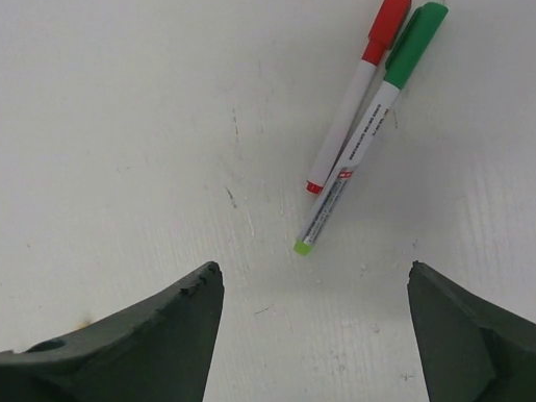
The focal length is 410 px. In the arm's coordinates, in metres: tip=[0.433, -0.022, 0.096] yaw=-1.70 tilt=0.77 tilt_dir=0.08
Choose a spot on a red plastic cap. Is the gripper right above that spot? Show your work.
Red plastic cap: pixel (396, 6)
Spot straight below the gripper: (345, 238)
Gap right in the image: about 0.025 m
Gap up in the image: about 0.114 m
Image right, in the arm's axes = (cos(yaw), sin(yaw)) = (cos(-1.70), sin(-1.70)) = (-0.129, -0.992)
Image up, in the arm's axes = (-sin(yaw), cos(yaw)) = (0.992, -0.129)
Move = gap right * image right + gap up * image up = 0.025 * (-0.129, -0.992) + 0.114 * (0.992, -0.129) = (0.110, -0.040) m
Target = tip + move = (0.433, -0.022) + (0.110, -0.040) = (0.543, -0.062) m
Distance to move = sqrt(0.110^2 + (-0.040)^2) = 0.117 m
Lined up (within 0.02 m)? 0.117 >= 0.02, so no
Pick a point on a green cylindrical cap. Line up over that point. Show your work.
Green cylindrical cap: pixel (426, 20)
Spot straight below the gripper: (345, 238)
Gap right in the image: about 0.039 m
Gap up in the image: about 0.107 m
Image right, in the arm's axes = (cos(yaw), sin(yaw)) = (cos(-1.70), sin(-1.70)) = (-0.129, -0.992)
Image up, in the arm's axes = (-sin(yaw), cos(yaw)) = (0.992, -0.129)
Move = gap right * image right + gap up * image up = 0.039 * (-0.129, -0.992) + 0.107 * (0.992, -0.129) = (0.101, -0.052) m
Target = tip + move = (0.433, -0.022) + (0.101, -0.052) = (0.534, -0.074) m
Distance to move = sqrt(0.101^2 + (-0.052)^2) = 0.114 m
Already lined up (within 0.02 m)? 0.114 >= 0.02, so no
